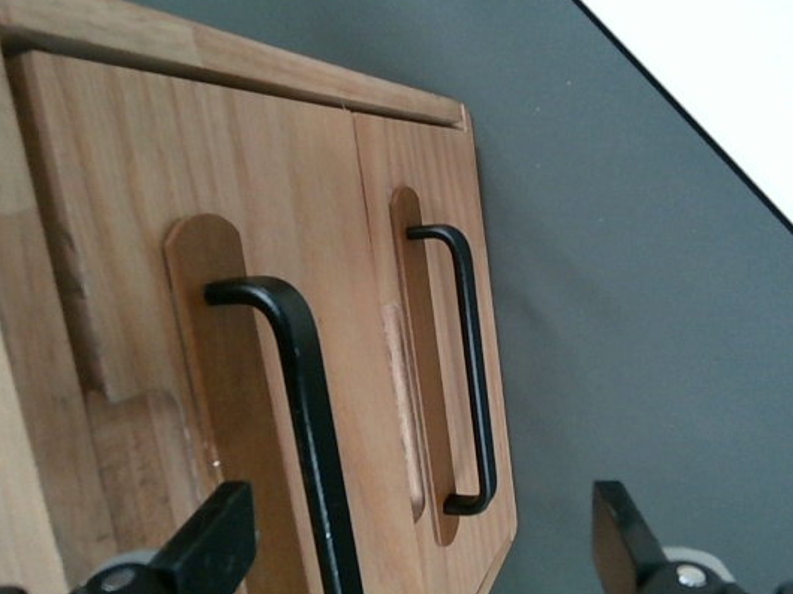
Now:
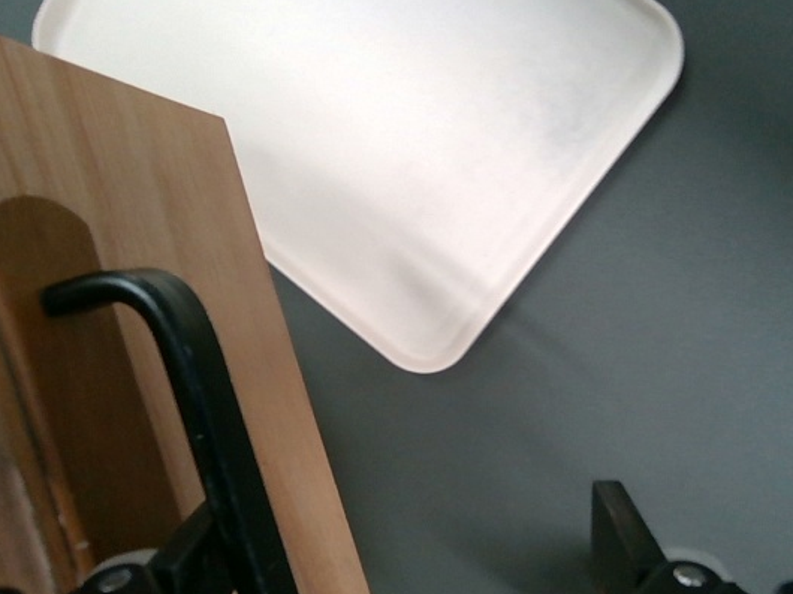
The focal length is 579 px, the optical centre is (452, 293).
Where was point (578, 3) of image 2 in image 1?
out of view
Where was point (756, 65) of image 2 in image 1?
out of view
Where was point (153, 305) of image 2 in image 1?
moved
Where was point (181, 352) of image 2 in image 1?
moved
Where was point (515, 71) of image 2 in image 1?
out of view
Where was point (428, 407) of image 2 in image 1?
out of view
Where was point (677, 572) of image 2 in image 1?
on the gripper
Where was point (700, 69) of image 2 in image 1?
out of view
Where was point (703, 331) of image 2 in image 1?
out of view
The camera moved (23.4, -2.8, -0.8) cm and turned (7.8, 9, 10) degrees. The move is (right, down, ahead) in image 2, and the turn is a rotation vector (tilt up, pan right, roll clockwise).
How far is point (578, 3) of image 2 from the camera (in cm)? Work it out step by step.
Same point in image 1: out of view, so can't triangulate
Depth ≈ 34.0 cm
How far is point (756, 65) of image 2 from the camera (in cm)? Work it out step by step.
Same point in image 1: out of view, so can't triangulate
Depth ≈ 32.7 cm
